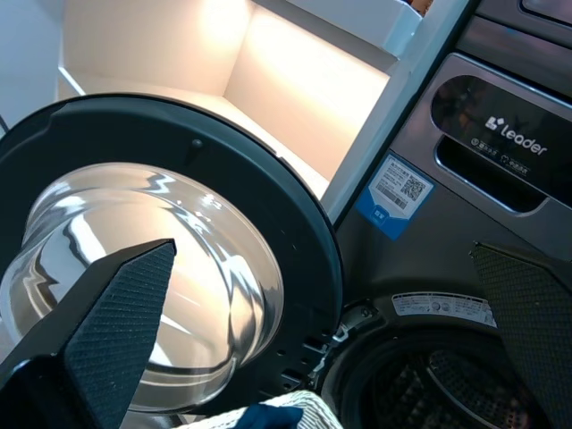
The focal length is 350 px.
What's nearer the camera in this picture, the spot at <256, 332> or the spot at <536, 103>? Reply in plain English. Closer: the spot at <536, 103>
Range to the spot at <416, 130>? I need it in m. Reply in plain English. About 0.346 meters.
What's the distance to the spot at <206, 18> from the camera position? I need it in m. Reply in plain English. About 0.942 meters from the camera.
